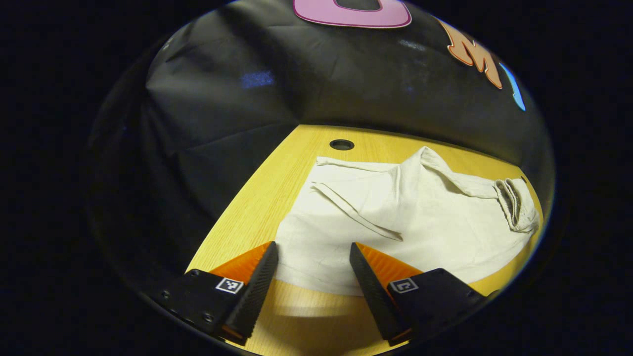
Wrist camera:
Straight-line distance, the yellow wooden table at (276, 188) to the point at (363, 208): 5 inches.
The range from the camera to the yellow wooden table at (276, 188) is 9 inches.
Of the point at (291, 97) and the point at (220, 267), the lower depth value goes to the point at (220, 267).
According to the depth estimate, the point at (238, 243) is 6 inches from the camera.
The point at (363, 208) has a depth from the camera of 7 inches.
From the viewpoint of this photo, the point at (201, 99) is 11 inches away.
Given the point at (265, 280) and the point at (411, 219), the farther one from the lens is the point at (411, 219).
